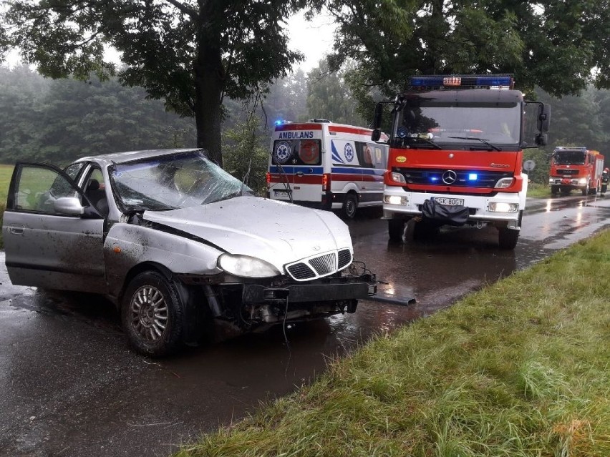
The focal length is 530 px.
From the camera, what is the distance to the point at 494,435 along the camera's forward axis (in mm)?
2750

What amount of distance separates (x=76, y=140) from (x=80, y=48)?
38.2 m

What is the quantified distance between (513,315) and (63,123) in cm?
5139

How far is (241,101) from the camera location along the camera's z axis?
47.7ft

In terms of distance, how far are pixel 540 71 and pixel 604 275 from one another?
12.4 meters

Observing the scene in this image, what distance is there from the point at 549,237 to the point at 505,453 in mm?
9742

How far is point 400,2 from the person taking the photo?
9.66m

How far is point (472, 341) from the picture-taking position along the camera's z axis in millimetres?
4215

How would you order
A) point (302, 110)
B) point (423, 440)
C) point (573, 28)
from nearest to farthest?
point (423, 440)
point (573, 28)
point (302, 110)

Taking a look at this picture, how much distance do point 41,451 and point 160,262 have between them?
1586 millimetres

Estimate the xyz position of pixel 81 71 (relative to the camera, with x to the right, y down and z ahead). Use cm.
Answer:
(-643, -453, 1511)

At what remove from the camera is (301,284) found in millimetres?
4062

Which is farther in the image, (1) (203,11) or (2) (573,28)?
(2) (573,28)

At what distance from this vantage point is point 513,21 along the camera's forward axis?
53.1 ft

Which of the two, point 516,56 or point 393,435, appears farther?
point 516,56

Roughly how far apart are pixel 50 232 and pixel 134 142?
44.4 m

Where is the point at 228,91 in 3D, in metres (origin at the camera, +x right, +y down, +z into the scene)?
(-1.98, -3.53, 13.55)

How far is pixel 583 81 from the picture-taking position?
17.8 meters

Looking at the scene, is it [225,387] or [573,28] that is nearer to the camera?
[225,387]

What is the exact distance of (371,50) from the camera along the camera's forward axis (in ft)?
44.9

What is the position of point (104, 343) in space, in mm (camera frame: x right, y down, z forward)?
(-1735, 996, 4539)

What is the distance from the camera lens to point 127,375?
12.6ft

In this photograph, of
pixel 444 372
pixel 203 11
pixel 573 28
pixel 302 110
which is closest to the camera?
pixel 444 372
